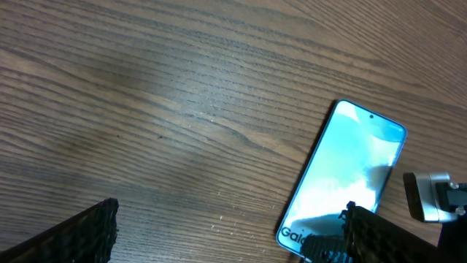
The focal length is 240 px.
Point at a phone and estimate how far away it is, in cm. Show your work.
Pixel: (362, 139)
Endpoints: (321, 234), (375, 112)
Size in the image = √((375 − 321)² + (234 − 112)²) = 133 px
Physical size ≈ 14.1 cm
Distance from the camera = focal length × physical size ÷ size in the image = 240 × 14.1 ÷ 133 = 25.4 cm
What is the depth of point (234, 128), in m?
0.21
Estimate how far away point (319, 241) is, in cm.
23.0
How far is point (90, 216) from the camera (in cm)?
8.0
